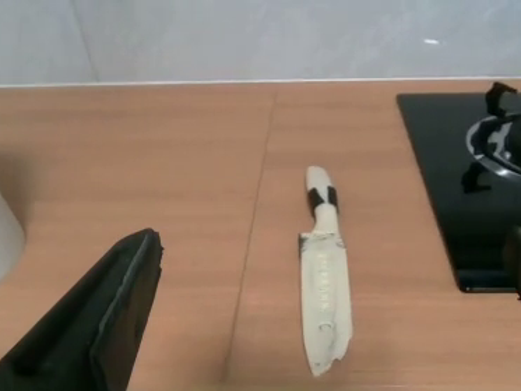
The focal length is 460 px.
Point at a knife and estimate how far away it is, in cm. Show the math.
Location: (326, 305)
Edge pixels: (302, 272), (346, 270)
Span in pixels = √((346 − 302)² + (272 − 270)²) = 44 px
Physical span ≈ 3.9 cm
Distance from the camera = focal length × physical span / span in pixels = 460 × 3.9 / 44 = 40.8 cm
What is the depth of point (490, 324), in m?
0.372
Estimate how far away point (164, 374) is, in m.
0.345
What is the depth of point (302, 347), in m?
0.361
